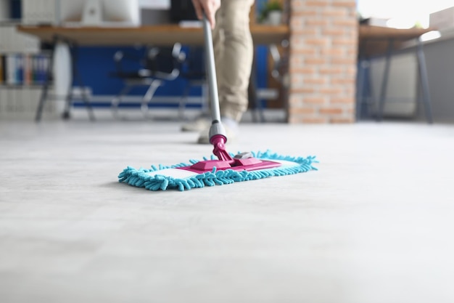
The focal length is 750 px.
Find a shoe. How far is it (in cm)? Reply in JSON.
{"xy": [227, 127], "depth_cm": 267.7}
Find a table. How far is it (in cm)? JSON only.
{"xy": [135, 39], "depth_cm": 457.2}
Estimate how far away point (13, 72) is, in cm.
576.3
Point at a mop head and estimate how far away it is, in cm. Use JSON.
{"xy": [212, 176], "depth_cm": 174.2}
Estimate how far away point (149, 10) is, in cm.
475.0
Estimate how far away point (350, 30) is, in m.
4.295
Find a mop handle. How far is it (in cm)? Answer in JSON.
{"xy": [210, 68], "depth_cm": 210.3}
